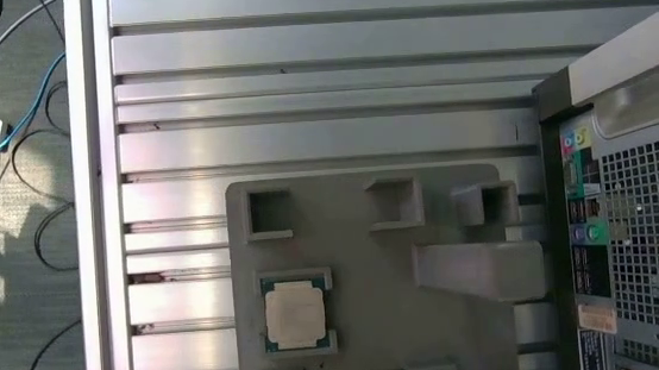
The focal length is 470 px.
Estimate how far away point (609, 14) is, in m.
0.383
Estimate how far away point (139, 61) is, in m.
0.373
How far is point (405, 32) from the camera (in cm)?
37.9
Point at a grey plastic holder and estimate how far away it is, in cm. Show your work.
Location: (488, 202)
Edge pixels: (455, 204), (518, 202)
Apparent size = sqrt((518 - 455)^2 + (204 - 202)^2) = 63 px
Physical size: about 4.3 cm
Distance = focal length * physical size / apparent size = 470 * 4.3 / 63 = 32.1 cm
